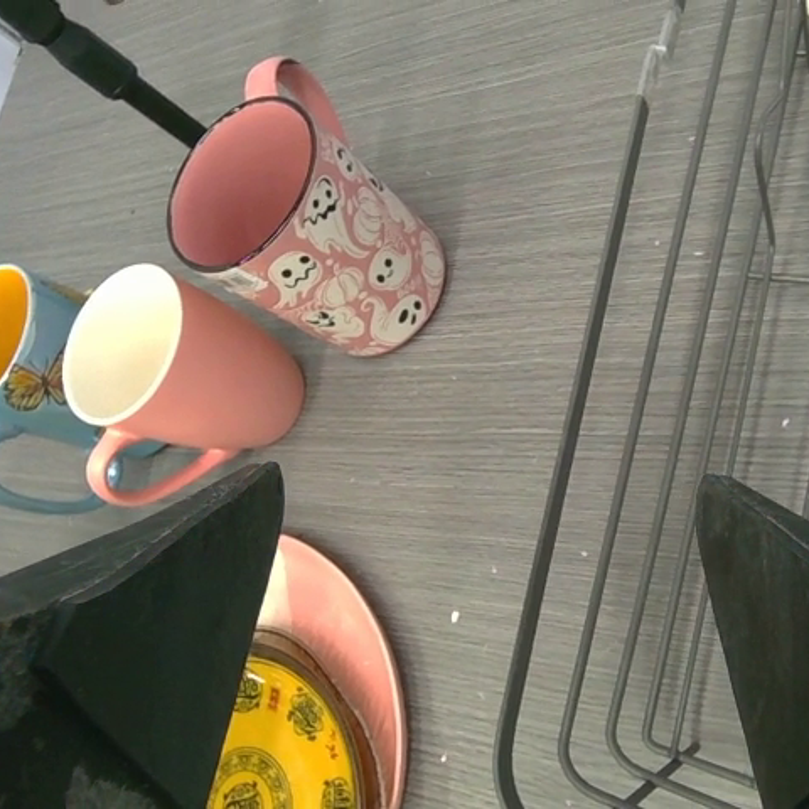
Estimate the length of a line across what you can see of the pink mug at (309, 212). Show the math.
Physical size ≈ 13.6 cm
Opposite edges: (203, 134), (435, 306)
Apparent size = √((435 - 203)² + (306 - 134)²) = 289 px
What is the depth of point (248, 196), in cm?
34.1
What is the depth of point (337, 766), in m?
0.326
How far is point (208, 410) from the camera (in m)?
0.359
